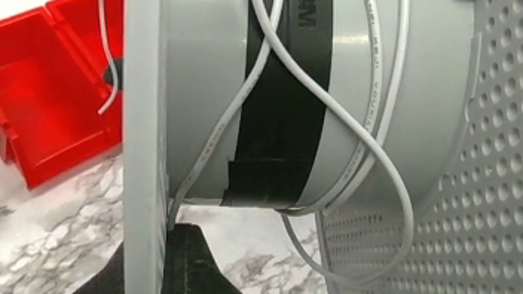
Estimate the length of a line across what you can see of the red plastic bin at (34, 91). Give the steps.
True span ≈ 18.8 cm
Edges: (19, 13), (74, 168)
Apparent span = sqrt((74 - 19)^2 + (168 - 13)^2) = 164 px
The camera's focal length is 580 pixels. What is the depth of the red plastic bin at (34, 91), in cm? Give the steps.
Depth = focal length * true span / apparent span = 580 * 18.8 / 164 = 66.5 cm
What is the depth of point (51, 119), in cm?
69.9
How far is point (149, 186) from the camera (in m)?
0.07
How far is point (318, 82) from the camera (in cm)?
12.0
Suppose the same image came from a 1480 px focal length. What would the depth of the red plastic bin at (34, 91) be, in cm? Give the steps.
Depth = focal length * true span / apparent span = 1480 * 18.8 / 164 = 169.7 cm
